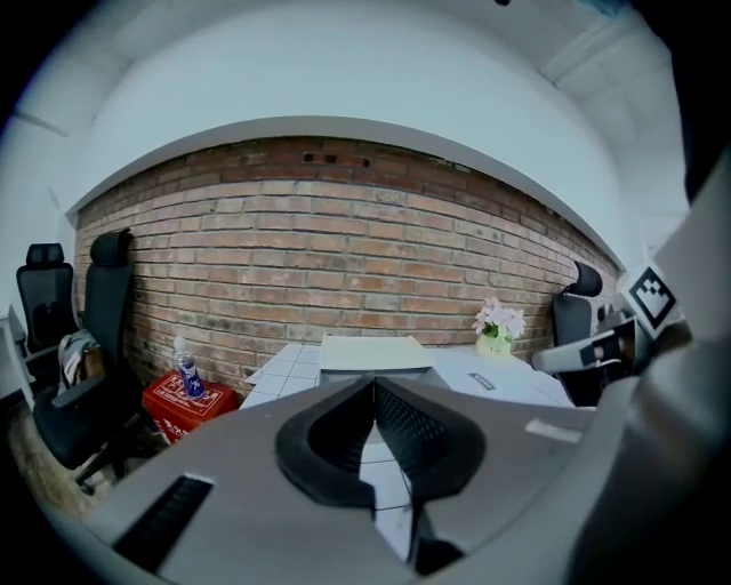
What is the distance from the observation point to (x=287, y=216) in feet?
1.605

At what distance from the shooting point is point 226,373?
51.5 cm

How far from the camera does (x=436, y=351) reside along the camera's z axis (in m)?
0.566

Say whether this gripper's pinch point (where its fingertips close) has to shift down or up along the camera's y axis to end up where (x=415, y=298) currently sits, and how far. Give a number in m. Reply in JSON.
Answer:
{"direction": "up", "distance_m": 0.031}

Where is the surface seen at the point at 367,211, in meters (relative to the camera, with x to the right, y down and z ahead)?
(-0.002, -0.255, 0.517)

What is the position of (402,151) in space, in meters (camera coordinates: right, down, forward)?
(0.122, -0.498, 0.503)

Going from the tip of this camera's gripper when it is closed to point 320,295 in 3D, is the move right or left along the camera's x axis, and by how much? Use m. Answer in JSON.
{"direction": "left", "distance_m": 0.157}

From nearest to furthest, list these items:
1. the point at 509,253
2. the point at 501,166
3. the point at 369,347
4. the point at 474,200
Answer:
the point at 369,347 < the point at 501,166 < the point at 474,200 < the point at 509,253

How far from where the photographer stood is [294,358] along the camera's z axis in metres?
0.446

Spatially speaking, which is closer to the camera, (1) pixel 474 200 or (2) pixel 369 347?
(2) pixel 369 347

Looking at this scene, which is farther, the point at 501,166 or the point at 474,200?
the point at 474,200

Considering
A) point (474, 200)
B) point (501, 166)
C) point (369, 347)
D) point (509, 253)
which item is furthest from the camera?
point (509, 253)

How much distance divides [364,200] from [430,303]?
0.406 metres

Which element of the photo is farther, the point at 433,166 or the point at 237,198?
the point at 433,166

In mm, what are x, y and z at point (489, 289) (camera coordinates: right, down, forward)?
(483, -10, 603)

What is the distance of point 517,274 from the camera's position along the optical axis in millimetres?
616

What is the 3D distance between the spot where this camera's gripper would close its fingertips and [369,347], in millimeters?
293

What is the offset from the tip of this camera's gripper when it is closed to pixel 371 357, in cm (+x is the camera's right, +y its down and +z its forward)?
(0.0, 8.5, 24.3)

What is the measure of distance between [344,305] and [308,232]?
0.255 m

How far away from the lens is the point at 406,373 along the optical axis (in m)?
0.349

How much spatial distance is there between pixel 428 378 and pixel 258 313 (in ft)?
1.748

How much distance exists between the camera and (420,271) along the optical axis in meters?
0.559

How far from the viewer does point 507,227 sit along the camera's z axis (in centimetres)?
58.5

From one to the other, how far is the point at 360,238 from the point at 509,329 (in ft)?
1.787

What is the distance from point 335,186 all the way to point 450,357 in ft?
2.202

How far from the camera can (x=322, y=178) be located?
19.20 inches

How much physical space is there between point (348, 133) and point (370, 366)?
64.2 centimetres
